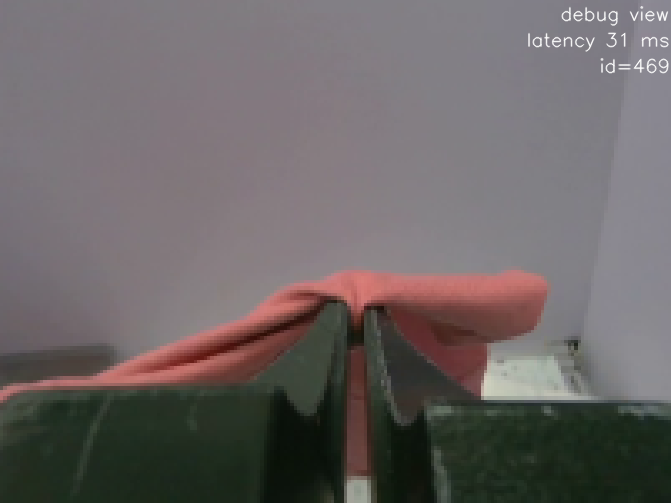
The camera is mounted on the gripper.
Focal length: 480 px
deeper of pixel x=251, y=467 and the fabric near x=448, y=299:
the fabric near x=448, y=299
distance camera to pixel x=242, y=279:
79.8 cm
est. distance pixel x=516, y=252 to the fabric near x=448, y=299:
63.1 cm
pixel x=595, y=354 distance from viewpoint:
76.7 cm
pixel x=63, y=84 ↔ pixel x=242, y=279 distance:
37.1 cm
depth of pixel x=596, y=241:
71.0 cm
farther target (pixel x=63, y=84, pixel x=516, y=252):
pixel x=516, y=252
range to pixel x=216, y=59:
59.1 cm
